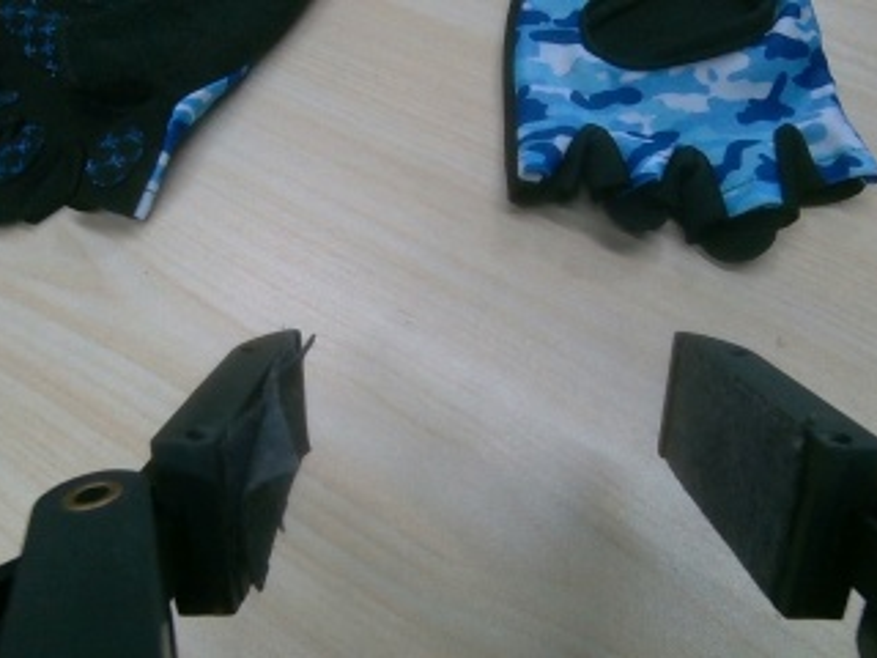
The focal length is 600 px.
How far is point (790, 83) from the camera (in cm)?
16.7
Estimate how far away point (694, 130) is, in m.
0.165
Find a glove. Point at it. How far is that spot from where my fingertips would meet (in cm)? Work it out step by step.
Where the fingertips would meet: at (476, 363), depth ≈ 11.2 cm
Glove: at (675, 108), depth ≈ 16.8 cm
Ahead = object depth - fingertip depth = 16.8 - 11.2 = 5.6 cm
Right of the fingertips ≈ 6.1 cm
Down from the fingertips ≈ -6.9 cm
Straight-line distance = sqrt(ahead^2 + right^2 + down^2) = sqrt(5.6^2 + 6.1^2 + (-6.9)^2) = 10.8 cm
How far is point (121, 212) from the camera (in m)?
0.160
